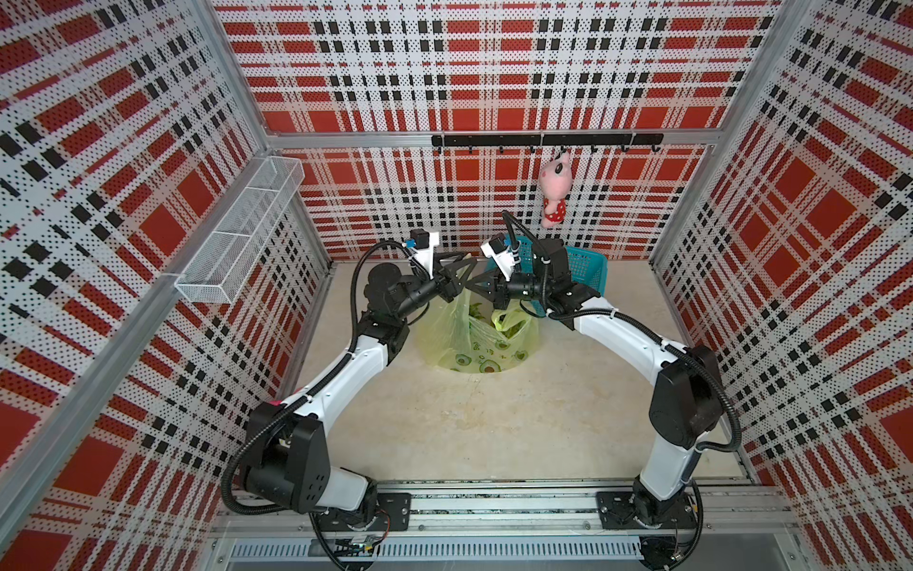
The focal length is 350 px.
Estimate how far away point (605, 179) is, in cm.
104.6
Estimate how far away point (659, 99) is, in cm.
86.0
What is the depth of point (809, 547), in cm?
70.8
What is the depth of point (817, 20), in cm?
68.2
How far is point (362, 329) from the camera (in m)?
0.615
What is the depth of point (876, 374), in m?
0.584
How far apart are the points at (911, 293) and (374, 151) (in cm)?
111.7
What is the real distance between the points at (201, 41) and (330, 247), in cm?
62.7
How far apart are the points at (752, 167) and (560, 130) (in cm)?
47.0
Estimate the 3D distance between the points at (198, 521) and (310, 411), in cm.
53.0
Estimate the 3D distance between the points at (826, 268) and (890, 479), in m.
0.364
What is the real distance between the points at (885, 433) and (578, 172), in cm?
83.1
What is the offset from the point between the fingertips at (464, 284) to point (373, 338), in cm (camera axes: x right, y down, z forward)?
-14.8, 9.7, -18.1
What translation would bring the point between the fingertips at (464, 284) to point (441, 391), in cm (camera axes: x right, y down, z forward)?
-6.8, 28.1, 15.2
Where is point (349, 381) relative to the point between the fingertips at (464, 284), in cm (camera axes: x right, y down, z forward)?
-15.9, 15.0, -26.3
